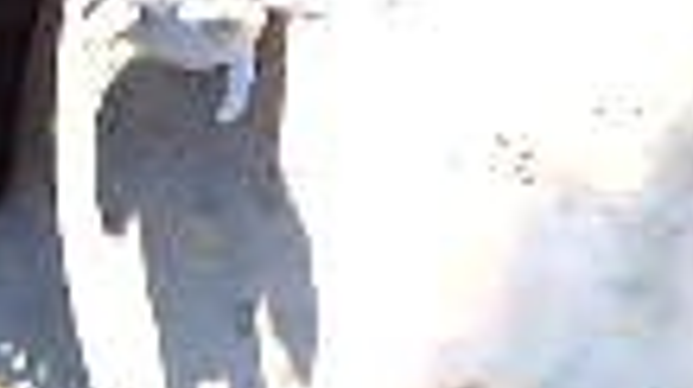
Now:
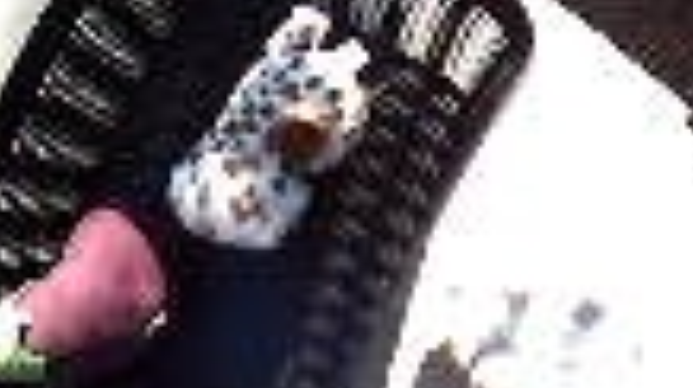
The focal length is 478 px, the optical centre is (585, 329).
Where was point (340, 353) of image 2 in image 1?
[14, 78]
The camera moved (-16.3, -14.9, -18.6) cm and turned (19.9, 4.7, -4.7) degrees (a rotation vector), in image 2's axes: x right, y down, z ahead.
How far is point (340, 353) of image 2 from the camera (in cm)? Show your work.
In image 1: (14, 78)
Lens distortion: too large to triangulate
Depth by eye ≈ 34.9 cm
